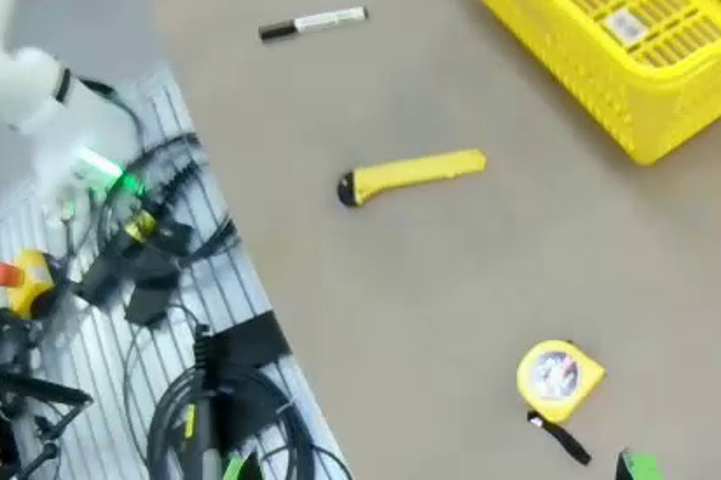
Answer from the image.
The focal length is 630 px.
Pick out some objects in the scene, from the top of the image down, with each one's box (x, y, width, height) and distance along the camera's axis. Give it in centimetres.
yellow utility knife: [337, 148, 150, 60]; 60.0 cm
yellow tape measure: [517, 340, 89, 82]; 48.8 cm

